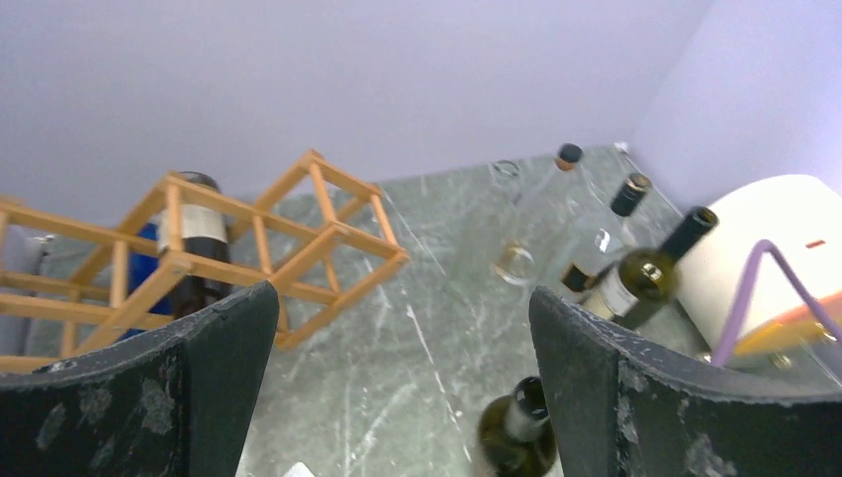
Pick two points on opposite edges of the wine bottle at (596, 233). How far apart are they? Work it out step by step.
True size ≈ 7.2 cm
Opposite edges: (578, 215), (619, 257)
Size in pixels = √((619 − 578)² + (257 − 215)²) = 59 px
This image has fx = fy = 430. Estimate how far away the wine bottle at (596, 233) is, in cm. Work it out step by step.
Depth = focal length × true size ÷ size in pixels = 430 × 7.2 ÷ 59 = 52.5 cm
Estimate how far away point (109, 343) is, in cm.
44.1
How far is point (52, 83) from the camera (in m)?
0.519
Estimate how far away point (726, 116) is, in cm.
79.5
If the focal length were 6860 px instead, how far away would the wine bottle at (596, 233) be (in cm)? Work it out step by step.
Depth = focal length × true size ÷ size in pixels = 6860 × 7.2 ÷ 59 = 837.2 cm
